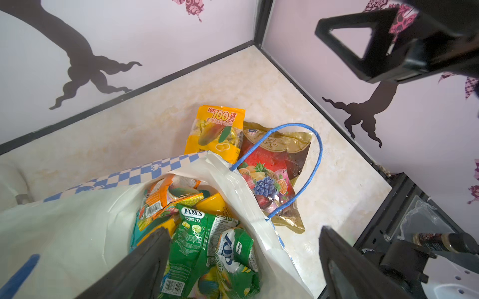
Prompt: Which of the two gets the larger horizontal pixel coordinate, the crumpled green packet near (197, 238) or the gold-red packet near (275, 166)?
Response: the gold-red packet

Prompt: If sunlight bounced off a mirror at the crumpled green packet near (197, 238) and landed on the gold-red packet near (275, 166), which way in the frame would the reflected light travel, right or left?
Response: right

Prompt: Taking the yellow-orange packet near (215, 130) as zero, is the gripper's sideways error toward the camera's left or right?
Response: right

Prompt: Turn this photo upside down. Is the orange packet near (157, 197) then to the left or right of the gripper?
Response: right

Prompt: If someone wants the gripper to touch the yellow-orange packet near (215, 130), which way, right or left, should they move it in the camera's view?
Response: left

